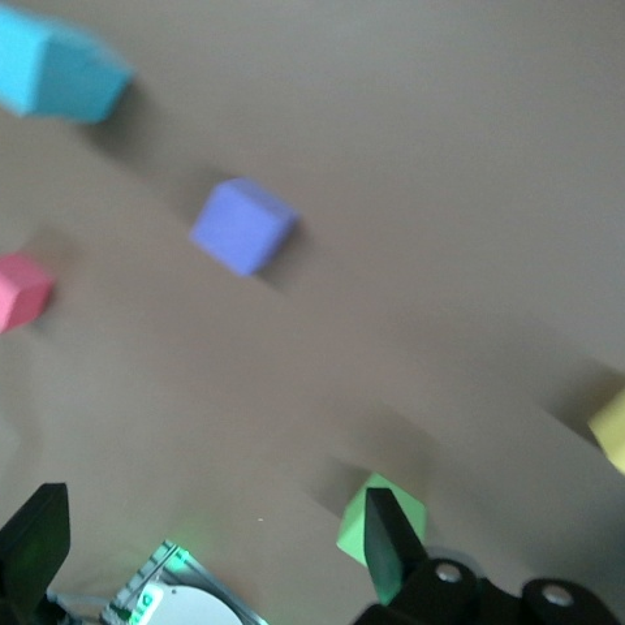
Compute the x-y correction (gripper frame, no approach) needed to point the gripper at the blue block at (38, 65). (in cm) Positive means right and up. (-15.9, 22.9)
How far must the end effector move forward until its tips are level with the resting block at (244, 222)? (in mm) 282
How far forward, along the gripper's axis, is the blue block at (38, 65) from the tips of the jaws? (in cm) 26.3
